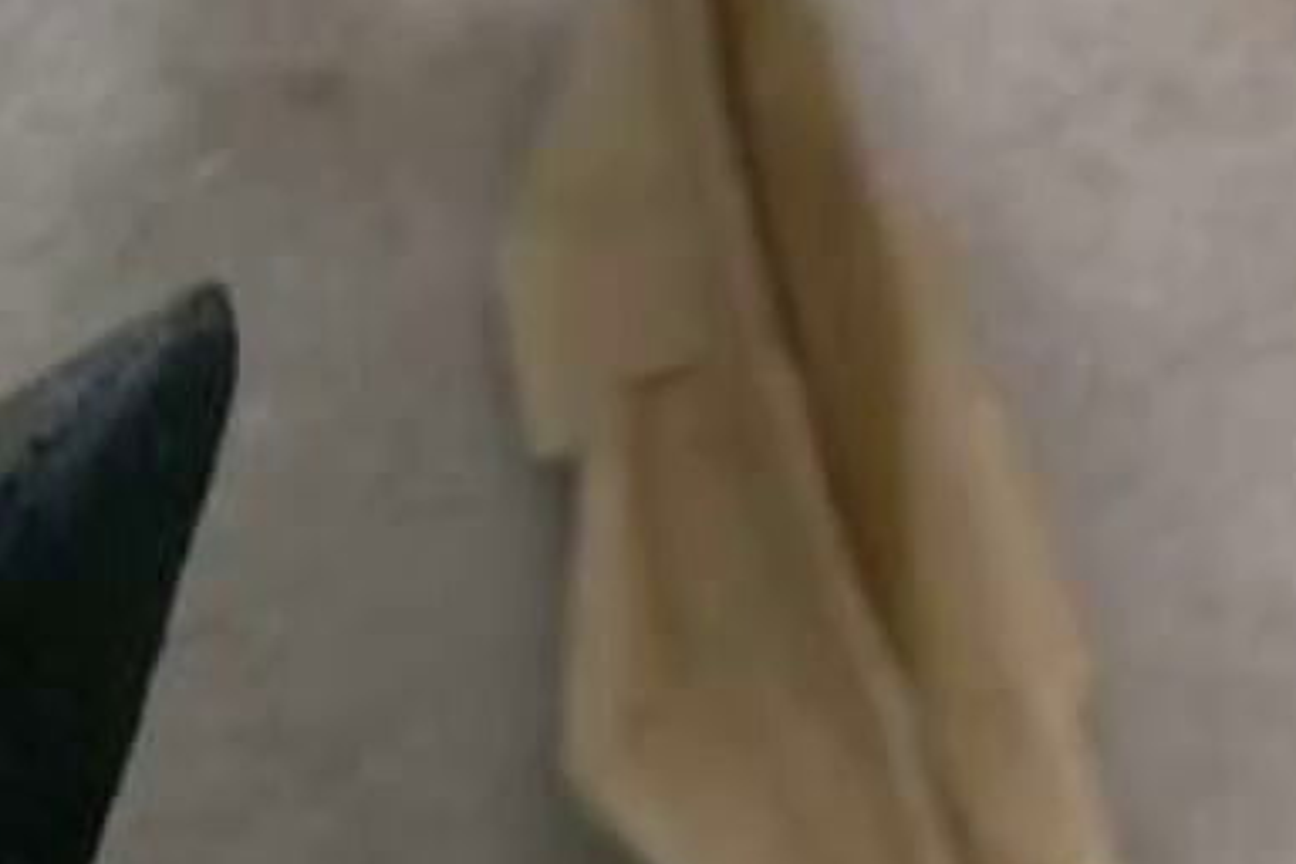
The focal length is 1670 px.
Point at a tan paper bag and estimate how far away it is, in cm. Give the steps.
Location: (821, 558)
Endpoints: (569, 559), (1031, 475)
Size in pixels = √((1031 − 569)² + (559 − 475)²) = 470 px
Actual size ≈ 8.6 cm
Depth = focal length × actual size / size in pixels = 1670 × 8.6 / 470 = 30.6 cm
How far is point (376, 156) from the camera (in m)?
0.34
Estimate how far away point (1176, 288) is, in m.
0.36
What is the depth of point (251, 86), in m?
0.34
